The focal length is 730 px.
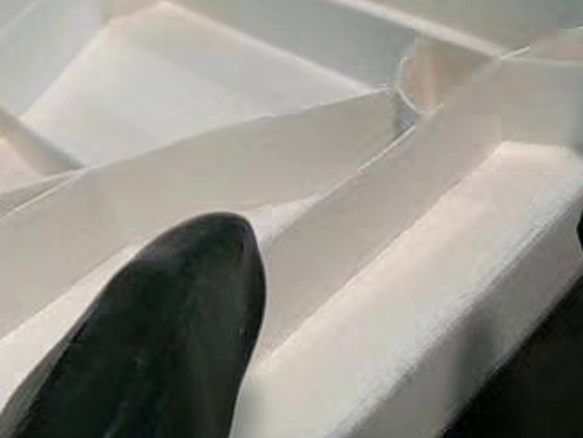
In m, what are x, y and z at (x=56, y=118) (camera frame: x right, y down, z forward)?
(-0.086, -0.037, 0.276)

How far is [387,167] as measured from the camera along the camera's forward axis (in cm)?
18.4

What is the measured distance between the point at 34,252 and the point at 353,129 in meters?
0.09

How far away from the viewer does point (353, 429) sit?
132mm

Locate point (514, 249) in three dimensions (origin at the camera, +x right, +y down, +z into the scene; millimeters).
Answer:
(47, 7, 152)

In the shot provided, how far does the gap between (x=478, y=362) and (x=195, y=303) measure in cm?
9.3

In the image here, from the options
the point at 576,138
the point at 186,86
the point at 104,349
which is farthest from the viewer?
the point at 186,86

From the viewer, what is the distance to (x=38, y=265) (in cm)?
19.2

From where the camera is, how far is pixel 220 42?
306 millimetres

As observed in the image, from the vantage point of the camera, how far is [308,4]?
28.0 cm

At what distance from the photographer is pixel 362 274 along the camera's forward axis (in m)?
0.19

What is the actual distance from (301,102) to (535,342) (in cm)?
13.0

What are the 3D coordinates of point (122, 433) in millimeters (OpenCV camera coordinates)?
(-14, 17, 63)

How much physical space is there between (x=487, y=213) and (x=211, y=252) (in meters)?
0.12

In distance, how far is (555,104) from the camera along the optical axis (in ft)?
0.66

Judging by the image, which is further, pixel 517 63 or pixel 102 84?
pixel 102 84

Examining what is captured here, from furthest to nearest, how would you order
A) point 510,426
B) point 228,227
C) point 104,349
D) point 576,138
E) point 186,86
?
point 186,86 > point 576,138 > point 510,426 > point 228,227 > point 104,349

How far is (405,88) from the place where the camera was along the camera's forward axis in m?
0.23

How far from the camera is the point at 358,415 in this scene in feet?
0.44

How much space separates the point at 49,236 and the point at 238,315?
11.5 cm

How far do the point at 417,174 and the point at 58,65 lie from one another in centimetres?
17.4

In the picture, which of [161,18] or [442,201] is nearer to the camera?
[442,201]

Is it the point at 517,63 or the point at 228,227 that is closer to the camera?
the point at 228,227
